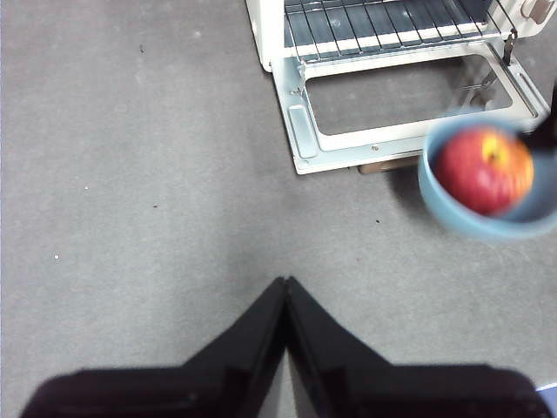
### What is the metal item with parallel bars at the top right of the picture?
It is a wire rack, in what looks like a white toaster oven.

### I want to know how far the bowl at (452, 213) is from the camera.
32.9 cm

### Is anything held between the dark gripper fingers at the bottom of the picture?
No, there is nothing visible between the gripper's fingers.

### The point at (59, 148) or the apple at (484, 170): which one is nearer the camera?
The apple at (484, 170)

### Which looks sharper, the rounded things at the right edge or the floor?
The floor looks sharper, while the things at the right edge are blurred.

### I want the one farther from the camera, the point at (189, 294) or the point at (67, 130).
The point at (67, 130)

